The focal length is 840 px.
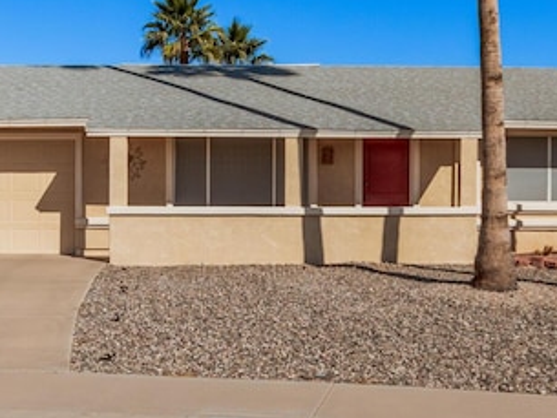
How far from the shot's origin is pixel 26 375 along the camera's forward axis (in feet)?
24.9

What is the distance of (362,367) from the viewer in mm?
8027

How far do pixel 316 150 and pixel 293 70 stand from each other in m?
5.21

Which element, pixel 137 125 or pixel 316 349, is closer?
pixel 316 349

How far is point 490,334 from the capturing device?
374 inches

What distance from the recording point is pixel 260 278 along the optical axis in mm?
13482

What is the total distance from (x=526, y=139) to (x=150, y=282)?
8.50 metres

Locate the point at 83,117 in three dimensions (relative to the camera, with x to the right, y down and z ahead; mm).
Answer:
(-3628, -1693, 15323)

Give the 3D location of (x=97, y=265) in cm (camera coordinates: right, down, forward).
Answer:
(-321, 100, 1480)

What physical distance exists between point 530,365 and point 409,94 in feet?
36.1

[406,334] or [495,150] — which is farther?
[495,150]

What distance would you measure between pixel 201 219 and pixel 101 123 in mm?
2530

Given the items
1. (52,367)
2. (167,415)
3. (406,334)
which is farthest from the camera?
(406,334)

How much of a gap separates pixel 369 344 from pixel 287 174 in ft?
24.5

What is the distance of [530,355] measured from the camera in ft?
28.1

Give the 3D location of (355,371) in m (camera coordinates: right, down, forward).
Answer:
(0.70, 1.48, 7.90)

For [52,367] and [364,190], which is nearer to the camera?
[52,367]

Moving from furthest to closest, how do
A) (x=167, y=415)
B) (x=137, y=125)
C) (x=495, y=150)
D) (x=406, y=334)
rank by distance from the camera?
1. (x=137, y=125)
2. (x=495, y=150)
3. (x=406, y=334)
4. (x=167, y=415)

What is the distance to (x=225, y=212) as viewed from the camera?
15.0 m

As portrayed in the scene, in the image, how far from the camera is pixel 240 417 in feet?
21.3

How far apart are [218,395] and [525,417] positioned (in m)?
2.39

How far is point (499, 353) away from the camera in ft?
28.4

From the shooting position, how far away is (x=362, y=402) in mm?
6873
